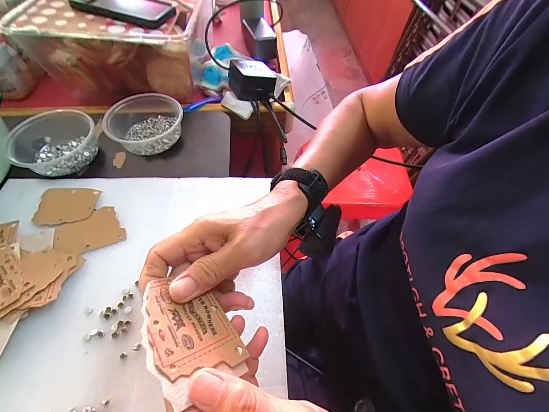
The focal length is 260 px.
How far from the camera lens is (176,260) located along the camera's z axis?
20.2cm

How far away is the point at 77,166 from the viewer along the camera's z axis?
366mm

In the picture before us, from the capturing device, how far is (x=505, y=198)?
0.536 feet

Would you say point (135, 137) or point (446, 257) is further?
point (135, 137)

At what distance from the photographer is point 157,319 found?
0.17 meters

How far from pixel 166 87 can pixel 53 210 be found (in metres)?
0.30

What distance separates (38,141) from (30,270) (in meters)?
0.26

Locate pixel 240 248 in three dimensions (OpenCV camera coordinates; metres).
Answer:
(-0.026, 0.033, 0.194)

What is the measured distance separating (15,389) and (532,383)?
1.290 ft

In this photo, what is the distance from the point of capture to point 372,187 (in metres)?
0.72

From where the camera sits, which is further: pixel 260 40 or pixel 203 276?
pixel 260 40

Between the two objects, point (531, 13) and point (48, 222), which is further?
point (48, 222)

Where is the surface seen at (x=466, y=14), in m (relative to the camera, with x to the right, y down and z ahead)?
(0.700, -0.700, 0.930)

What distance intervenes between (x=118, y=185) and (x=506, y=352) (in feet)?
1.41

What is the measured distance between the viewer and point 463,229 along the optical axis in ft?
0.61

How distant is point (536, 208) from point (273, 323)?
230 mm

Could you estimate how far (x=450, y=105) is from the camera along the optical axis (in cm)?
22.9

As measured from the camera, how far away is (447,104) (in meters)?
0.23

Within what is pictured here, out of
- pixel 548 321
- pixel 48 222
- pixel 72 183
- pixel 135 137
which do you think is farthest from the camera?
pixel 135 137

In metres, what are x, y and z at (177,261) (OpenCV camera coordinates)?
(-0.078, 0.045, 0.204)

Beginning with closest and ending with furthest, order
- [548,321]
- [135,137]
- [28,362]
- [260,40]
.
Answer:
[548,321]
[28,362]
[135,137]
[260,40]

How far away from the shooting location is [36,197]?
34.2 centimetres

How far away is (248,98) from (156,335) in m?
0.46
